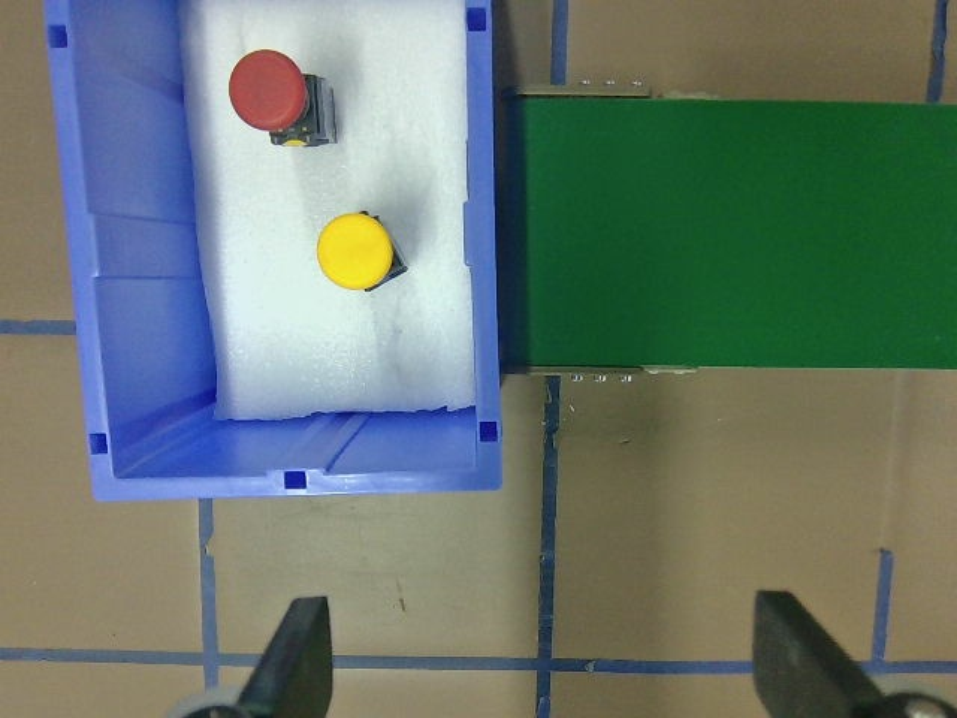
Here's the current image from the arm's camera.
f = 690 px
**Question:** How wide must the gripper open to fit around the red button seen at (x=266, y=86)?
**Answer:** The red button seen at (x=266, y=86): about 36 mm.

**Question:** please estimate depth for the red button seen at (x=266, y=86)
**Answer:** 342 mm.

